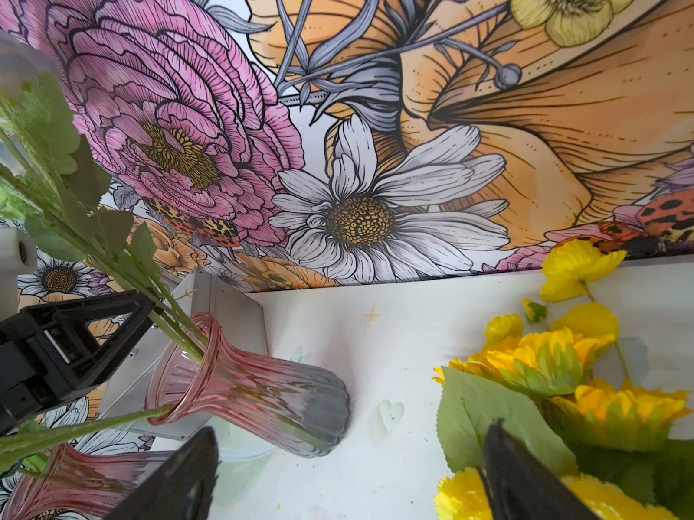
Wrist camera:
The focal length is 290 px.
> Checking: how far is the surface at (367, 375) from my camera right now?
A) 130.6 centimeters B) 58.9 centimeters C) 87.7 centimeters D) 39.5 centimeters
D)
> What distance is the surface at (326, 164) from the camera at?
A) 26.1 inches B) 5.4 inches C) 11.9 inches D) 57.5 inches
C)
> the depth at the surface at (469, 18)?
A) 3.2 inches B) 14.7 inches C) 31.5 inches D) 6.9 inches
D)
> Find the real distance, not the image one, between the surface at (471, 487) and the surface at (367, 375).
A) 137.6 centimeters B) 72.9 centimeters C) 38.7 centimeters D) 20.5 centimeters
D)
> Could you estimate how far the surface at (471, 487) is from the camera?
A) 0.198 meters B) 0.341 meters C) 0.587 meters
A)
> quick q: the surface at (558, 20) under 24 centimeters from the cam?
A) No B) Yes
B)
